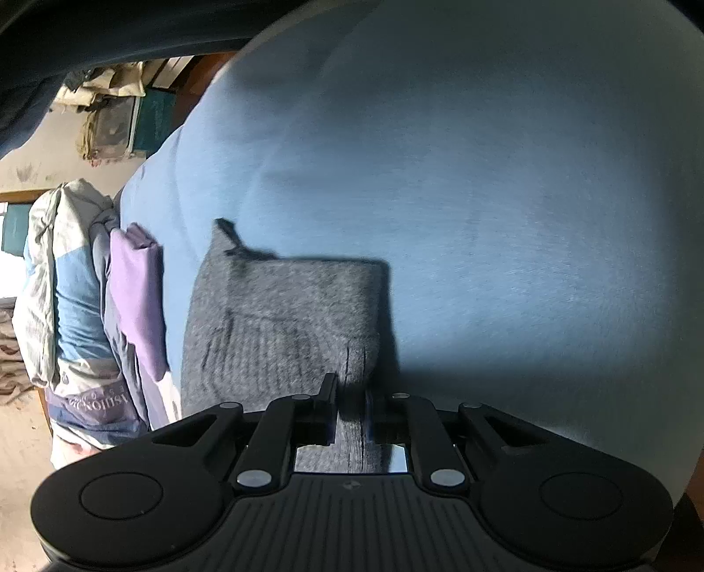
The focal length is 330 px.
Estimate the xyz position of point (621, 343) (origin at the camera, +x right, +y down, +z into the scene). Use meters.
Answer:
(0.091, 0.013, 0.085)

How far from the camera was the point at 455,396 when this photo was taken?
13.2cm

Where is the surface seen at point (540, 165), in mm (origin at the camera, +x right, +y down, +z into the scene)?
(68, -52, 98)

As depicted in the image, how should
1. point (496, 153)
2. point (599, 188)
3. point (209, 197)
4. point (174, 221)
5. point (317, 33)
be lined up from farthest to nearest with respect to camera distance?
1. point (174, 221)
2. point (209, 197)
3. point (317, 33)
4. point (496, 153)
5. point (599, 188)

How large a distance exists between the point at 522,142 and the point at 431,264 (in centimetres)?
6.3

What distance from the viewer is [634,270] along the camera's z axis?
8.0 centimetres

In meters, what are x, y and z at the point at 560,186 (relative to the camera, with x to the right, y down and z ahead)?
(0.073, -0.043, 0.095)

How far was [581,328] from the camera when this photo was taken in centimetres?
9.5

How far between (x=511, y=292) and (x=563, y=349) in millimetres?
29

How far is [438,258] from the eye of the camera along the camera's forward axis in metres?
0.131

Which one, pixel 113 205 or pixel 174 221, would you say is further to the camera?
pixel 113 205

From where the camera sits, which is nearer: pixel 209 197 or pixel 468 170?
pixel 468 170

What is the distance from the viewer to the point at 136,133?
4.982ft

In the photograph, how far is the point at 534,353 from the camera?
0.354ft

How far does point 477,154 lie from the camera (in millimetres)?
114

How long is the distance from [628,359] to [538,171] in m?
0.075

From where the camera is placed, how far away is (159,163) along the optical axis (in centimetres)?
42.7

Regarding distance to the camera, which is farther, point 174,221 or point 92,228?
point 92,228

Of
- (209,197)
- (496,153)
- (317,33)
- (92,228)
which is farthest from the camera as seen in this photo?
(92,228)

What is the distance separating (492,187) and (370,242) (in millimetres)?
62

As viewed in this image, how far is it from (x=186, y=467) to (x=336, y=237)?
0.133 m

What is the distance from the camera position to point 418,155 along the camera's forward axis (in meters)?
0.131

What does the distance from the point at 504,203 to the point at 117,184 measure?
2465 millimetres
